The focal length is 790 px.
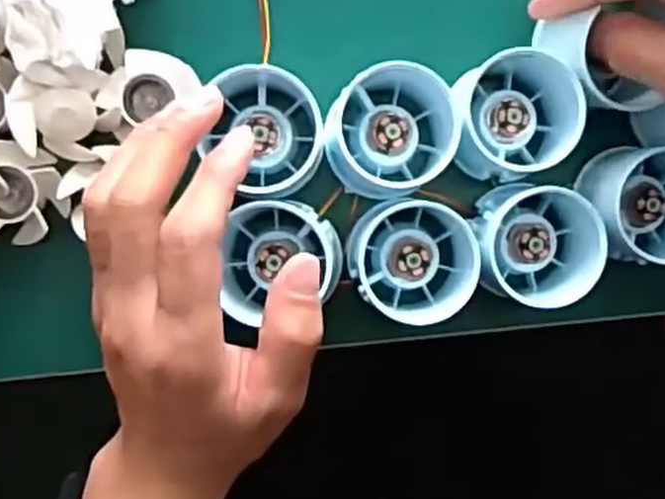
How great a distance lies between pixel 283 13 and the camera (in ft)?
1.22

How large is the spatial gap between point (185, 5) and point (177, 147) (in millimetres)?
94

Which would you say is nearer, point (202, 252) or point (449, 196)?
point (202, 252)

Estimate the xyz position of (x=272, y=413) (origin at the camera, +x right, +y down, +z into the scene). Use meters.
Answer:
(-0.023, 0.065, 0.315)

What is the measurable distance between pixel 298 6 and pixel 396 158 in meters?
0.09

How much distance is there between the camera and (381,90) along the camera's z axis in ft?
1.20

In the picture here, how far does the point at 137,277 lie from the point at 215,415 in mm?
61

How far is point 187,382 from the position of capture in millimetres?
298

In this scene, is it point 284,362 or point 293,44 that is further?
point 293,44

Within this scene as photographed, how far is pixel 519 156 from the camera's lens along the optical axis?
14.56 inches

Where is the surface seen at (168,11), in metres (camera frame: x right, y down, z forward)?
(-0.072, -0.106, 0.362)

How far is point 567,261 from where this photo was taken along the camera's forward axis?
1.229ft

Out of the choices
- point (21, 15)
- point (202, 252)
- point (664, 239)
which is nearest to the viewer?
point (202, 252)

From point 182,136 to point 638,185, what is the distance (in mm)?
206

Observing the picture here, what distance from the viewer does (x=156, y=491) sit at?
34.4 centimetres

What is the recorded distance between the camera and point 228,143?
11.86 inches

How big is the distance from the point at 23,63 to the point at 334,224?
0.14m

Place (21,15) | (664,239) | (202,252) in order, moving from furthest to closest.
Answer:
(664,239)
(21,15)
(202,252)

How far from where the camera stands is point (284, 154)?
1.183 feet

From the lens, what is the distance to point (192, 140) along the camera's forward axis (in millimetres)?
305

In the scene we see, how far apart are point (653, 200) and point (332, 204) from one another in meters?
0.15

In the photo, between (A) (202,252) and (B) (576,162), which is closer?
(A) (202,252)

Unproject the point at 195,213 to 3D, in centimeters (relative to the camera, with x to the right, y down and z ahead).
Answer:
(-4.9, -1.3, 28.9)
